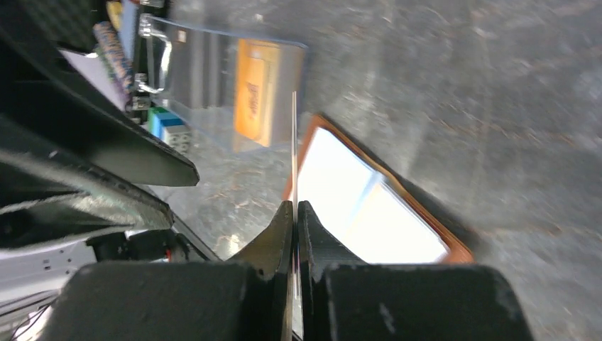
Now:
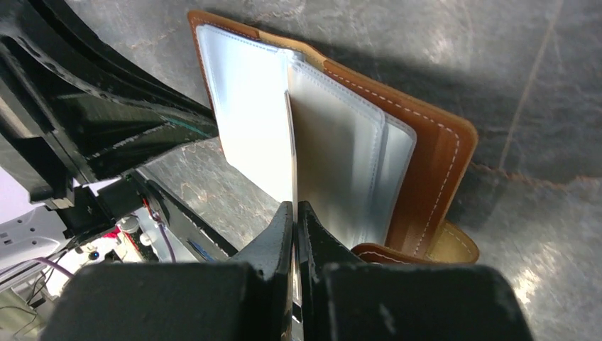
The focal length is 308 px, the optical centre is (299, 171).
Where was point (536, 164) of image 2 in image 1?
[479, 223]
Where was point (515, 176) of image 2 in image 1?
[470, 229]
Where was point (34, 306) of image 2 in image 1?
out of view
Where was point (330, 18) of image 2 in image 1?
[381, 142]
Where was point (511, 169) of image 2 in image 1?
[468, 225]
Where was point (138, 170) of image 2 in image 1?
[169, 223]
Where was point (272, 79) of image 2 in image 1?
[340, 166]
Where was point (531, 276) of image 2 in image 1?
hidden
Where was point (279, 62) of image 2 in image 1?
[347, 158]
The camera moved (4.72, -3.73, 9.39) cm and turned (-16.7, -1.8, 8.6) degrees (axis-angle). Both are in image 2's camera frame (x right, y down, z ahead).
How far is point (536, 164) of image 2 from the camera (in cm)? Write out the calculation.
Same point in image 1: (479, 223)
Lens distortion: small
With the camera's turn undone = (479, 223) rotated by (16.7, 1.8, -8.6) degrees = (493, 104)
Parallax in y = 104 - 164 = -60 px
Pixels from centre = 104 - 171 = -67 px
Depth = (focal length · move down - pixels from centre · move ahead) / parallax = (308 · (-3.73) - (-67) · 9.39) / (-60) = (-1148.84 - (-629.13)) / (-60) = -519.71 / (-60) = 8.7 cm
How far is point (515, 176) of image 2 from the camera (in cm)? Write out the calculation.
Same point in image 1: (470, 229)
Lens distortion: small
With the camera's turn undone = (470, 229) rotated by (16.7, 1.8, -8.6) degrees = (483, 112)
Parallax in y = 112 - 176 = -64 px
Pixels from centre = 112 - 171 = -59 px
Depth = (focal length · move down - pixels from centre · move ahead) / parallax = (308 · (-3.73) - (-59) · 9.39) / (-64) = (-1148.84 - (-554.01)) / (-64) = -594.83 / (-64) = 9.3 cm
